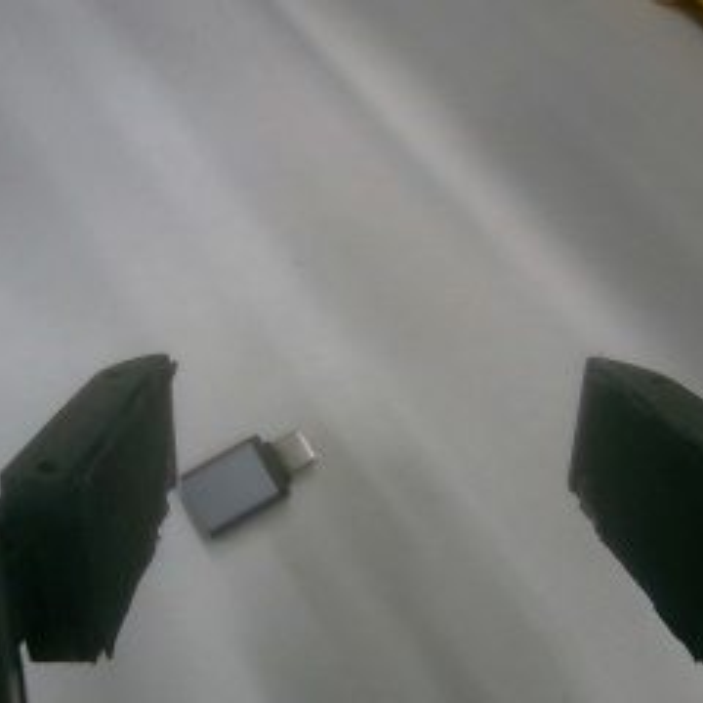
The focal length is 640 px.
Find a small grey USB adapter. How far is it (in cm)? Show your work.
Location: (235, 484)
Endpoints: (188, 511), (308, 443)
Apparent size = sqrt((308 - 188)^2 + (511 - 443)^2) = 138 px
Physical size ≈ 2.9 cm
Depth = focal length * physical size / apparent size = 640 * 2.9 / 138 = 13.4 cm
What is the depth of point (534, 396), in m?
0.147
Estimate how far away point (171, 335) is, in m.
0.146
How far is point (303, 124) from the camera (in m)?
0.171
